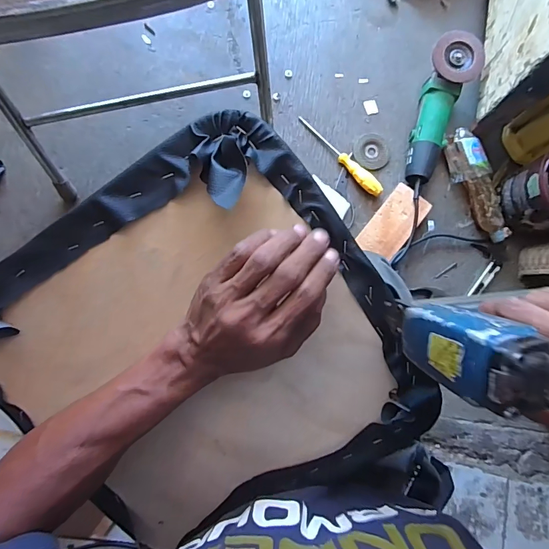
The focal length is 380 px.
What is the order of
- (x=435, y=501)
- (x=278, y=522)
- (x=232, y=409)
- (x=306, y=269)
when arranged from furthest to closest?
(x=435, y=501), (x=232, y=409), (x=278, y=522), (x=306, y=269)

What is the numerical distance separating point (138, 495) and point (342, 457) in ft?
0.726

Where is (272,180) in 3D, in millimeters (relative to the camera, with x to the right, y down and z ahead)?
(-2, -80, 326)

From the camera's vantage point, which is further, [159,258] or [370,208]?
[370,208]

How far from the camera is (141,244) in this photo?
1.125 feet

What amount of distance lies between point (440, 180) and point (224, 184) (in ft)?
2.036

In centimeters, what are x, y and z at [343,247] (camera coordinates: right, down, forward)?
(6.0, -2.4, 33.7)

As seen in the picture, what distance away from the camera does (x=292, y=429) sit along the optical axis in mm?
382

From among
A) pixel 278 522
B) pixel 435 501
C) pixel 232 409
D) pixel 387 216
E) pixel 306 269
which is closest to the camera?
pixel 306 269

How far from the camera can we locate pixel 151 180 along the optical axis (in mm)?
328

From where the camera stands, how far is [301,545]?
295 mm

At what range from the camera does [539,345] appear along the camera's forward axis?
8.29 inches

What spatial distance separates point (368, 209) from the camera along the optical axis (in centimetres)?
76.8

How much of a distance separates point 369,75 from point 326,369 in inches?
26.51

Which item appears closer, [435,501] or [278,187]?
[278,187]

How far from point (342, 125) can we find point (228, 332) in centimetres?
63.3

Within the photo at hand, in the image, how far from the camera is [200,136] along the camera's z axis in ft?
1.031

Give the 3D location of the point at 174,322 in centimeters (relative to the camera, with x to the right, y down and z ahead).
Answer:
(-9.3, 4.4, 35.7)

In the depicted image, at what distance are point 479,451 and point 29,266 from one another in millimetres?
809

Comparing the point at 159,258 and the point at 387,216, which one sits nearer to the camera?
the point at 159,258

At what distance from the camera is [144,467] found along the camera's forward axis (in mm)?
401

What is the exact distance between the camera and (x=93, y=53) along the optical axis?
775 millimetres

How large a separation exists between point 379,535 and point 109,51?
912mm
